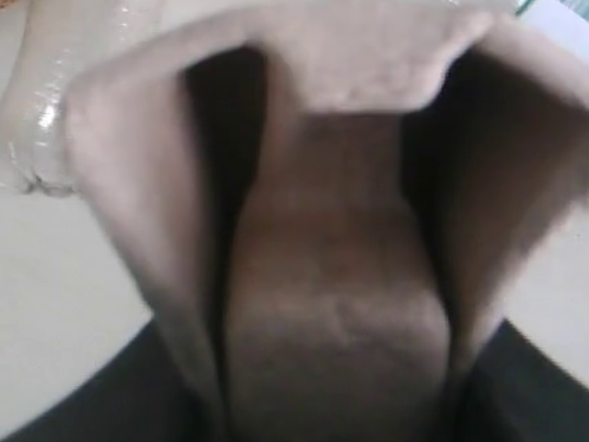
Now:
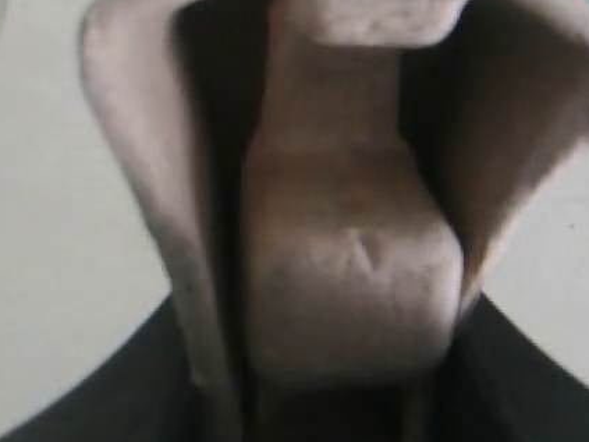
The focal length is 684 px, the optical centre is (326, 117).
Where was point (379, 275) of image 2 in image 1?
moved
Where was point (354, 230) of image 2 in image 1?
moved
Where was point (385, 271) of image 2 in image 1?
moved
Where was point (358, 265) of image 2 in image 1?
moved
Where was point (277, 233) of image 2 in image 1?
moved
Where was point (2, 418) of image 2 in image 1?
out of view
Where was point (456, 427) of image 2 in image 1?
on the gripper
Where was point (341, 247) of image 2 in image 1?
moved
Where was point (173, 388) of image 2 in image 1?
on the gripper
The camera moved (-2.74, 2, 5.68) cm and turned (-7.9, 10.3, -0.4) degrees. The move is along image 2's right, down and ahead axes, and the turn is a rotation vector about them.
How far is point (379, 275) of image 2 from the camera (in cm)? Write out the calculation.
Match in image 1: it moved, so can't triangulate
Depth by eye: about 7.3 cm
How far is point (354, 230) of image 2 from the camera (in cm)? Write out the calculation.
Match in image 1: it moved, so can't triangulate
Depth by eye: about 7.3 cm
